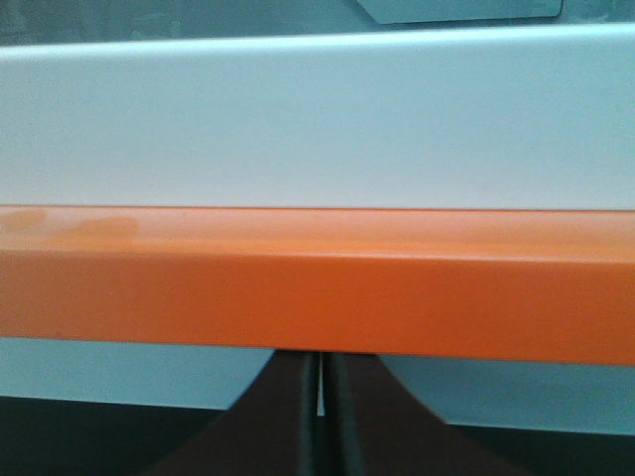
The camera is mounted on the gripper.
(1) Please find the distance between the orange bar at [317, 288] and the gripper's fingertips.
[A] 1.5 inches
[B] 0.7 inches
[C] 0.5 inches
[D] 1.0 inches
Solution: A
